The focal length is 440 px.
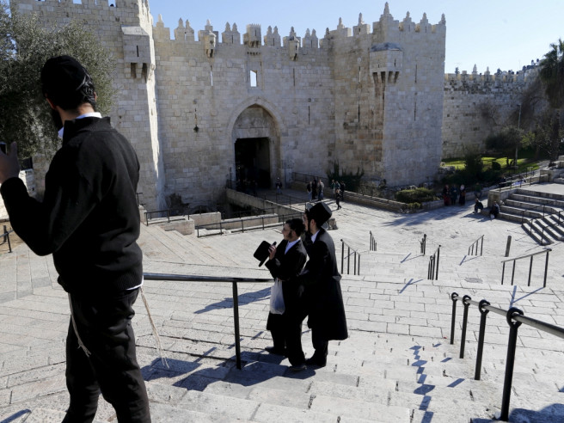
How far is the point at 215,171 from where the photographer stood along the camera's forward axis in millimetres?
20672

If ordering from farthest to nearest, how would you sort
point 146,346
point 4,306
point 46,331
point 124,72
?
point 124,72 → point 4,306 → point 46,331 → point 146,346

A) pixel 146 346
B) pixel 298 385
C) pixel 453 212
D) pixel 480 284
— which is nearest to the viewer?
pixel 298 385

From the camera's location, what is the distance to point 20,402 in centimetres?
283

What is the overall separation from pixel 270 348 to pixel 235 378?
0.62m

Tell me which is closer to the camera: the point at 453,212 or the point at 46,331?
the point at 46,331

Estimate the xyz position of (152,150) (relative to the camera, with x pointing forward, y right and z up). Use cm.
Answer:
(1655, -490, 229)

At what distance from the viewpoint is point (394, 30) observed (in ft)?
67.7

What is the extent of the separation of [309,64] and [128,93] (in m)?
9.96

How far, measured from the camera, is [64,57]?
184 cm

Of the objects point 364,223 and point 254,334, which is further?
point 364,223

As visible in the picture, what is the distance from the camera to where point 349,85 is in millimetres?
22391

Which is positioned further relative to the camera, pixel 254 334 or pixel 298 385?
pixel 254 334

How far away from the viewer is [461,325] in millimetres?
5352

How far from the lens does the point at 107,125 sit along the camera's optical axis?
73.9 inches

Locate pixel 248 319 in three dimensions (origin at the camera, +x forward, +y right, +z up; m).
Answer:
(5.05, -0.38, -1.24)

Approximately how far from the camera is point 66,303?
568 centimetres

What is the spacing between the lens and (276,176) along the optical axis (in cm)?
2280

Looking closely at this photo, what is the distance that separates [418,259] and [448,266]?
806 millimetres

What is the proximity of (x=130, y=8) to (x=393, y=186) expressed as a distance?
45.9 ft

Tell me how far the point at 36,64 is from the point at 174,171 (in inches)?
420

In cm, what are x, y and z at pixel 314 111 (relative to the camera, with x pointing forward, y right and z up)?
(2270, 167, 520)

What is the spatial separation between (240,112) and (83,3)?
7960 millimetres
